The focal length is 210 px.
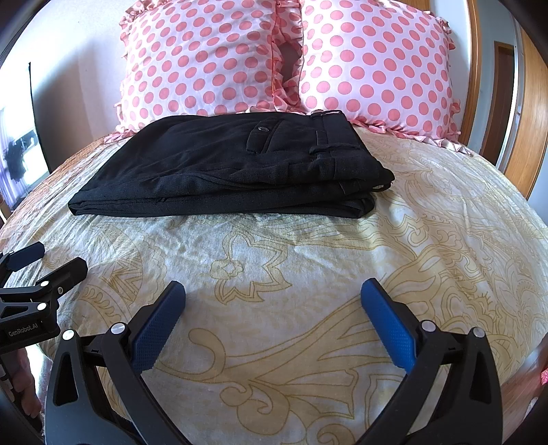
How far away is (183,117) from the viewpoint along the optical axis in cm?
32.5

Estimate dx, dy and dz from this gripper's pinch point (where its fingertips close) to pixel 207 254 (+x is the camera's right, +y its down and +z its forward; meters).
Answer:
(-0.046, -0.016, 0.013)

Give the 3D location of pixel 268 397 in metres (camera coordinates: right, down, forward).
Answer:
(-0.002, 0.079, 0.073)

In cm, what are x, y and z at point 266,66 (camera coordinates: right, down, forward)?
(-1.2, -34.8, 37.1)

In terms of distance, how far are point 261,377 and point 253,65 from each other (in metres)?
0.503

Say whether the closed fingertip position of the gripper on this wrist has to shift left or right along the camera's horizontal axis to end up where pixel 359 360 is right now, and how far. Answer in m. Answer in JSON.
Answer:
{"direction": "right", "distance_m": 0.043}

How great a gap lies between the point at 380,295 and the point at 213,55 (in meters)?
0.508

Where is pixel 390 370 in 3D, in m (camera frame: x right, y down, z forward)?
(0.060, 0.073, 0.076)

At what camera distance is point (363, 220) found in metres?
0.162

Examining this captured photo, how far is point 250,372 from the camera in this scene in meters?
0.083

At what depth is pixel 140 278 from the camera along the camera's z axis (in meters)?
0.124

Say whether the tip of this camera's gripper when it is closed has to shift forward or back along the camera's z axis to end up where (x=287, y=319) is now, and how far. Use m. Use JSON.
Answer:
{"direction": "back", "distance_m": 0.024}

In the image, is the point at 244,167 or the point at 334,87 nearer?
the point at 244,167

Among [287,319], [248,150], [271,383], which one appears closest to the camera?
[271,383]

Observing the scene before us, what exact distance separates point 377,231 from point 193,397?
6.39 inches

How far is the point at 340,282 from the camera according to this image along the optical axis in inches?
4.77

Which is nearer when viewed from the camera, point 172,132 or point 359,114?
point 172,132

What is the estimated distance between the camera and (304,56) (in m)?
0.372

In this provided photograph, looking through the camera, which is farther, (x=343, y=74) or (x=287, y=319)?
(x=343, y=74)

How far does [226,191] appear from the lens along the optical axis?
155 millimetres

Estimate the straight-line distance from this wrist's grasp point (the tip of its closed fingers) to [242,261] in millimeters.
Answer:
26

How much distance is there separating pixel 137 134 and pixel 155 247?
0.775 feet

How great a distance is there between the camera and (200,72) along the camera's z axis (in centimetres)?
35.6

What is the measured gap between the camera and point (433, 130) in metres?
0.349

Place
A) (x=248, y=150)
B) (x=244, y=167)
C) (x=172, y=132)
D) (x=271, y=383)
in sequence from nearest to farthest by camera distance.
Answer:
(x=271, y=383), (x=244, y=167), (x=248, y=150), (x=172, y=132)

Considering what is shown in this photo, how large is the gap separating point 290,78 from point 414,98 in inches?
11.71

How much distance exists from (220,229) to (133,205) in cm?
8.8
